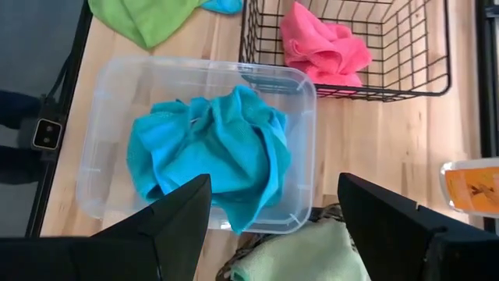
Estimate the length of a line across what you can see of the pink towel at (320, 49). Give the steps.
Actual size ≈ 14.9 cm
Endpoints: (280, 30), (360, 69)
Size in the image = √((360 - 280)² + (69 - 30)²) = 89 px
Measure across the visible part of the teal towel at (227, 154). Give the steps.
Actual size ≈ 20.2 cm
Endpoints: (135, 121), (284, 175)
Size in the image = √((284 - 135)² + (175 - 121)²) = 158 px
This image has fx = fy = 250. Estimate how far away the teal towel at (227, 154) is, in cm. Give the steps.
Depth = focal length × actual size / size in the image = 250 × 20.2 / 158 = 32.0 cm
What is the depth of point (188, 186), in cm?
9.0
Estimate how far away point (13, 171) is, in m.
0.404
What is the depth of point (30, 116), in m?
0.380
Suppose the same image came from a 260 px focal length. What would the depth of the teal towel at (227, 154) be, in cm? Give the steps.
Depth = focal length × actual size / size in the image = 260 × 20.2 / 158 = 33.2 cm
